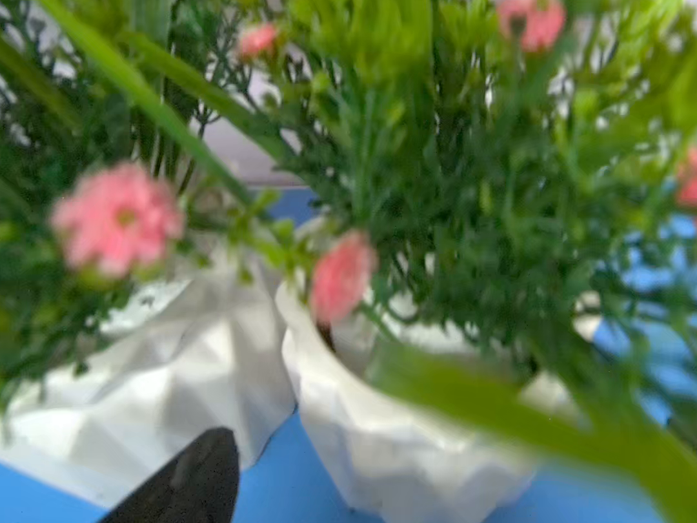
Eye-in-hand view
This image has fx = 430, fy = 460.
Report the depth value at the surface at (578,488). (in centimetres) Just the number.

14.9

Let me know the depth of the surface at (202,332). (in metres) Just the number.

0.131

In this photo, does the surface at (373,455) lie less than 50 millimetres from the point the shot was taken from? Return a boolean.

False

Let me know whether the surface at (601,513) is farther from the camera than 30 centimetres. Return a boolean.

False

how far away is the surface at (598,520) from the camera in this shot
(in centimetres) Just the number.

14.3

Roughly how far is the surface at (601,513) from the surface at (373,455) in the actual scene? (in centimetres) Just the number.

9.6

